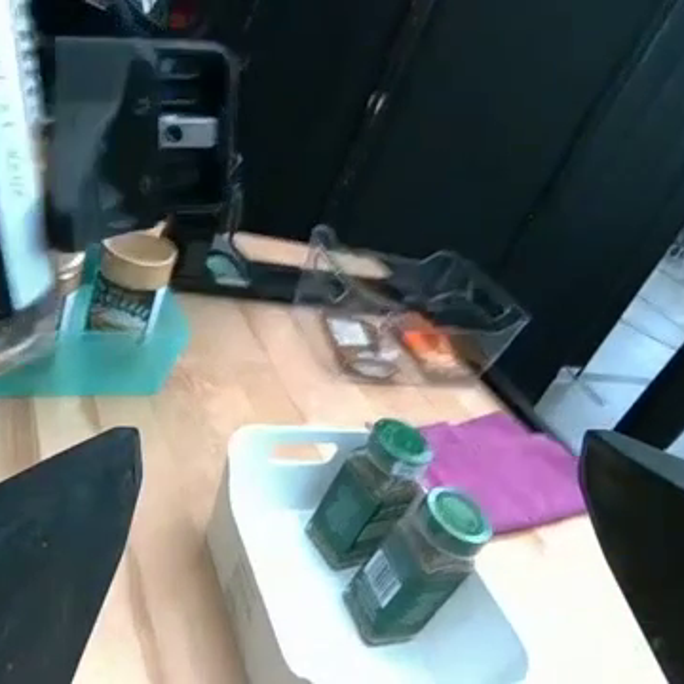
Input: Which direction of camera yaw, left or right, would bring the lid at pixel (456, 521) closer to the middle of the image?
Output: right
Input: To drag the lid toward the centre of the photo, which way should it be pulled, left or right?
Output: left
